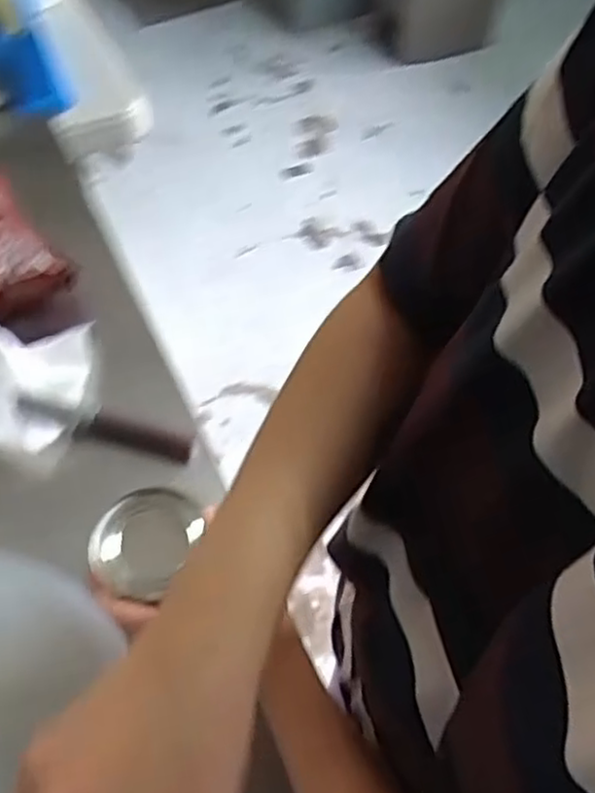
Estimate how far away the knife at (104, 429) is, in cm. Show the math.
Edge pixels: (17, 406), (191, 450)
Real size across the view: about 15.0 cm
Apparent size = sqrt((191 - 17)^2 + (450 - 406)^2) = 179 px
Focal length: about 730 px
Distance from the camera = focal length * real size / apparent size = 730 * 15.0 / 179 = 61.2 cm
